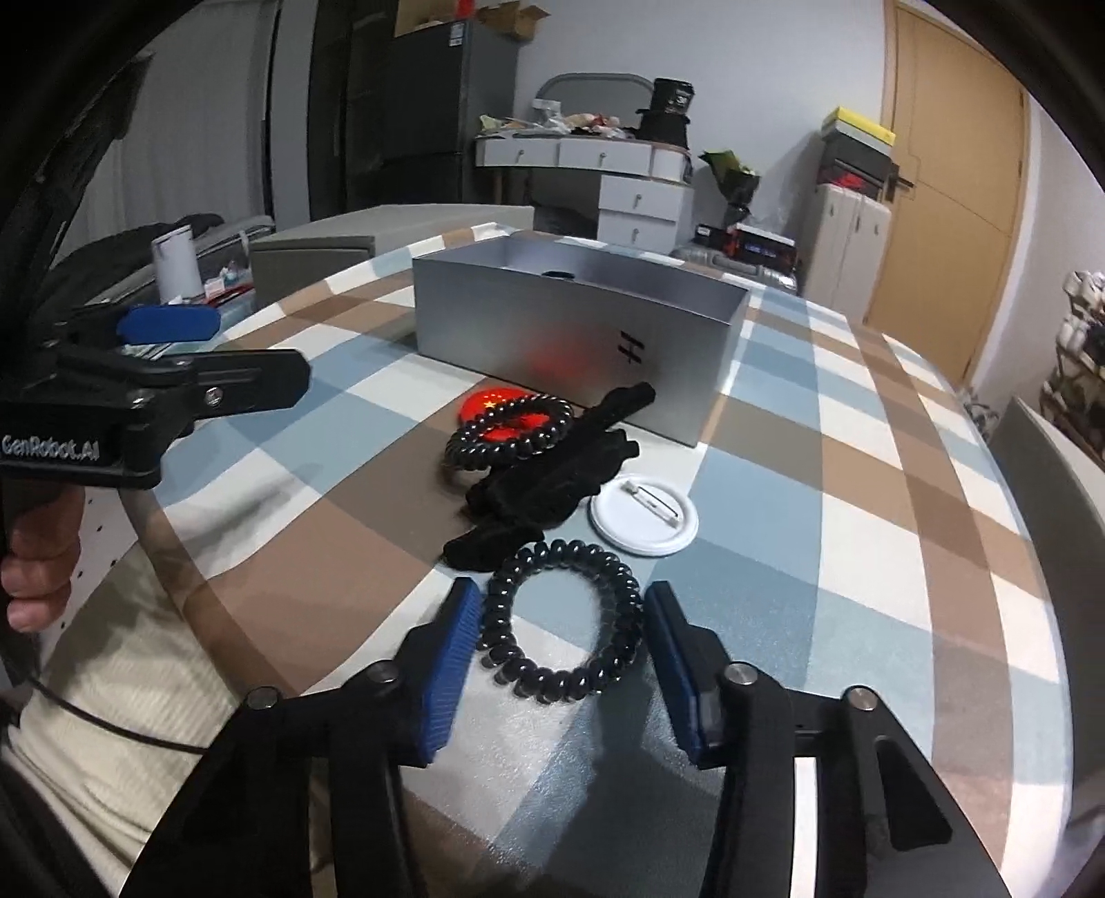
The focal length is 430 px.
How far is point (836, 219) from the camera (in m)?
1.113
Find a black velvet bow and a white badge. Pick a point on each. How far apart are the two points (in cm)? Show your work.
Black velvet bow: at (553, 477), depth: about 15.2 cm
White badge: at (644, 517), depth: about 16.1 cm
Gap across the image: about 3.8 cm
Depth gap = 16.1 - 15.2 = 0.9 cm
Straight-line distance = sqrt(gap across the image^2 + depth gap^2) = sqrt(3.8^2 + 0.9^2) = 3.9 cm
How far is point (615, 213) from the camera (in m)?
1.512
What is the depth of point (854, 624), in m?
0.127
